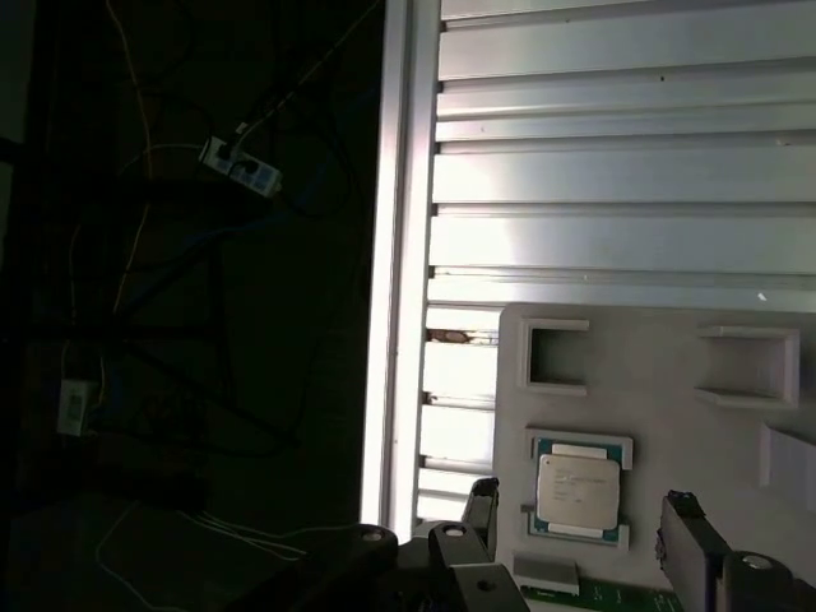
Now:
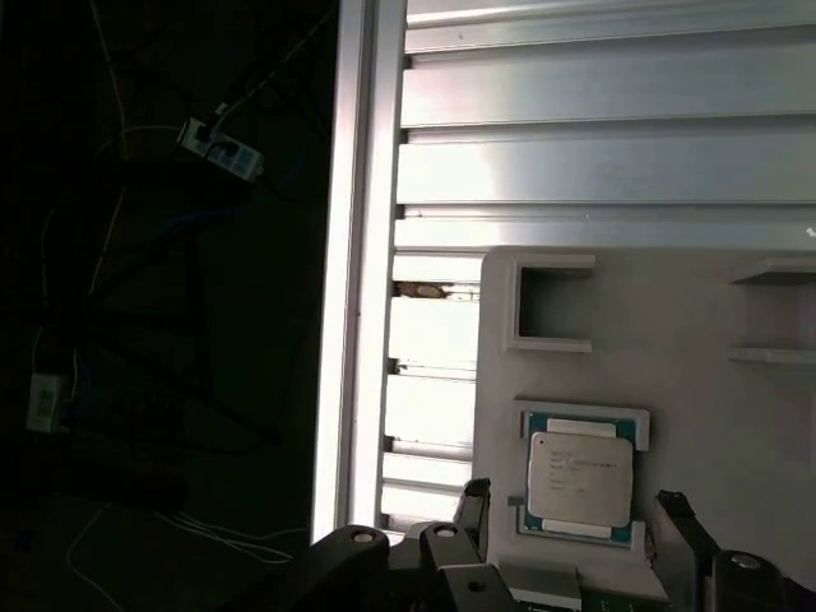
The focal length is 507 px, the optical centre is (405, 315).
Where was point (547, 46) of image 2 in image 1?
[553, 139]
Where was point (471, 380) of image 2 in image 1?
[491, 410]
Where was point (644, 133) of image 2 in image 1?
[631, 213]
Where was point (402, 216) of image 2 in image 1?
[433, 274]
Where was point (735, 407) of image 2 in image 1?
[701, 435]
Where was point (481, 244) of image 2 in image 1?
[499, 300]
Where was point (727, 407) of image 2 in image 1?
[695, 435]
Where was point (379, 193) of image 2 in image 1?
[414, 256]
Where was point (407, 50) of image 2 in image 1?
[437, 138]
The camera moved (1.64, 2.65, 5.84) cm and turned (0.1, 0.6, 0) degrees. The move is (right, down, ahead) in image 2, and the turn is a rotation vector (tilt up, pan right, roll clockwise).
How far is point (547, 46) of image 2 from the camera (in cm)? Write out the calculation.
Same point in image 1: (553, 139)
Lens distortion: small
With the camera's turn undone = (553, 139) rotated by (-0.1, -0.6, 0) degrees = (547, 141)
Shift in y = 141 - 46 = 95 px
Pixels from centre = 141 - 315 = -174 px
Depth = (focal length * move down - pixels from centre * move ahead) / shift = (507 * 2.65 - (-174) * 5.84) / 95 = (1343.55 - (-1016.16)) / 95 = 2359.71 / 95 = 24.8 cm
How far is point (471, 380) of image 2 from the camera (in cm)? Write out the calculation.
Same point in image 1: (491, 410)
Lens distortion: small
With the camera's turn undone = (491, 410) rotated by (-0.1, -0.6, 0) degrees = (486, 411)
Shift in y = 411 - 380 = 31 px
Pixels from centre = 411 - 315 = 96 px
Depth = (focal length * move down - pixels from centre * move ahead) / shift = (507 * 2.65 - 96 * 5.84) / 31 = (1343.55 - 560.64) / 31 = 782.91 / 31 = 25.3 cm
